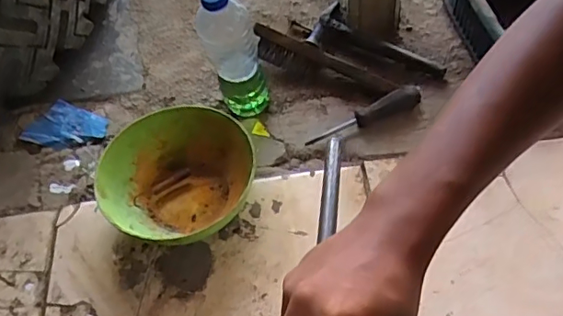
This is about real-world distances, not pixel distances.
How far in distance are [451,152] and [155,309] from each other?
42.5 cm

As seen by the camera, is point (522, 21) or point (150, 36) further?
point (150, 36)

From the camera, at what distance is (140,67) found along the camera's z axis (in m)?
0.853

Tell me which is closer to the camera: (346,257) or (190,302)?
(346,257)

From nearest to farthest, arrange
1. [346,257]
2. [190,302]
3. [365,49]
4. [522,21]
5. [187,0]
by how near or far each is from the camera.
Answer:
1. [346,257]
2. [522,21]
3. [190,302]
4. [365,49]
5. [187,0]

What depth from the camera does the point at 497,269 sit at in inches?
24.60

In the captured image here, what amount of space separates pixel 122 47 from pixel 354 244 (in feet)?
2.137

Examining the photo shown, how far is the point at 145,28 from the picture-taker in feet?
2.932

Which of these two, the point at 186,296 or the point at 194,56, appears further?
the point at 194,56

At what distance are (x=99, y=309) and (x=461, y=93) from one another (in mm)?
478

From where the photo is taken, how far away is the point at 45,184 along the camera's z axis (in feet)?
2.447

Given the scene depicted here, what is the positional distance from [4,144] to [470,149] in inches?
26.38

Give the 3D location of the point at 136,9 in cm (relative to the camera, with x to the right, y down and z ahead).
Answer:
(-24.1, -24.7, 91.6)

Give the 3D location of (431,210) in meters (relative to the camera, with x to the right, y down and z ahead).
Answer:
(0.094, 0.033, 0.342)

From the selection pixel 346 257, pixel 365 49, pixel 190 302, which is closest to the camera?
pixel 346 257

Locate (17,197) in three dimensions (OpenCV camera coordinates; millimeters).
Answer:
(-353, 53, 735)

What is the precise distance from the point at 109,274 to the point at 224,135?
224 mm

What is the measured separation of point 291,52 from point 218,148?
0.188 meters

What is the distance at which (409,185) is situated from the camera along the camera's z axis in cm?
35.3

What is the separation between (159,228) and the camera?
0.684m

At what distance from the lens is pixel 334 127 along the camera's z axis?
75.1 centimetres

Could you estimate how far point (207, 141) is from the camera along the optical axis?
2.408 feet

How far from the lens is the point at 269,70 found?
823 mm
